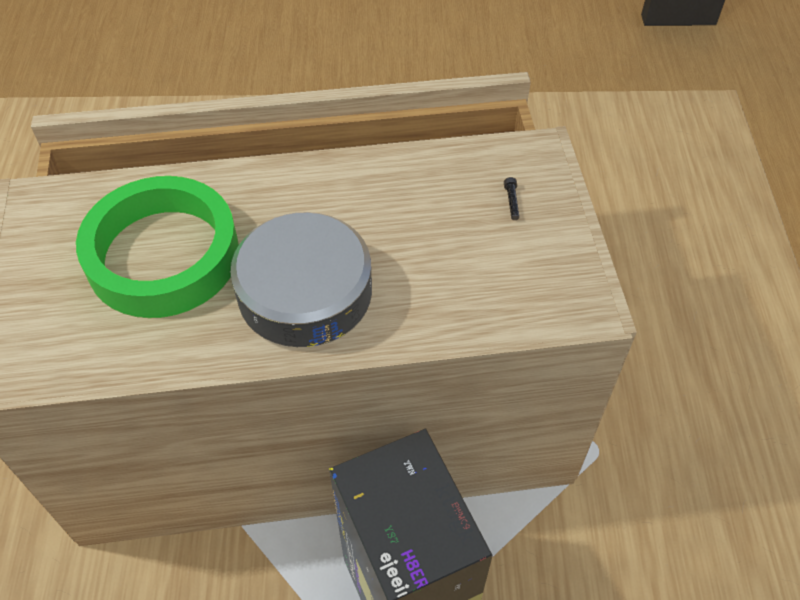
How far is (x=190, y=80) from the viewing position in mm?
2406

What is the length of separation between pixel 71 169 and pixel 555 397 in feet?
1.357

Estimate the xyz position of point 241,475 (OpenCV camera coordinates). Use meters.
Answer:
(-0.113, 0.125, 0.617)

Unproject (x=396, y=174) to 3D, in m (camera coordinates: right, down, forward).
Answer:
(-0.002, -0.089, 0.611)

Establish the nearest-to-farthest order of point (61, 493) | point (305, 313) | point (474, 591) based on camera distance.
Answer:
point (305, 313) → point (474, 591) → point (61, 493)

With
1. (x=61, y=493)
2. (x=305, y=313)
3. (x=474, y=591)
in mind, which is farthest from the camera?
(x=61, y=493)

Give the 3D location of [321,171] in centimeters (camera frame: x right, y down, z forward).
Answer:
(-5.6, -9.1, 61.3)

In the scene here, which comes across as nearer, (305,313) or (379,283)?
(305,313)

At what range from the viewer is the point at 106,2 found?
8.562 ft

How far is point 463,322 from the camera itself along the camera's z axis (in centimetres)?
53.8

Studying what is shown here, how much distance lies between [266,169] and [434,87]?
0.511 ft

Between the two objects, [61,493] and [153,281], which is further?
[61,493]

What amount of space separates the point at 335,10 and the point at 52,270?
219.4cm

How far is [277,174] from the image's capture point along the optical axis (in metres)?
0.611

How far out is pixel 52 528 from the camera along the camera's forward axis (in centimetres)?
69.1

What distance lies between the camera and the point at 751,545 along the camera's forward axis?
2.240ft

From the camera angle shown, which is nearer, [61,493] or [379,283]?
[379,283]

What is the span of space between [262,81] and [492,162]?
6.268 ft

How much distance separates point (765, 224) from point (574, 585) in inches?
17.00

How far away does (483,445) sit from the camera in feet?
2.064

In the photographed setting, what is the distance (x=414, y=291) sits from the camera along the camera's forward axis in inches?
21.74

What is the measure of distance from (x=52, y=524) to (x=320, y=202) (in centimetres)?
34.7

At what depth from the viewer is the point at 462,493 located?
0.698 meters
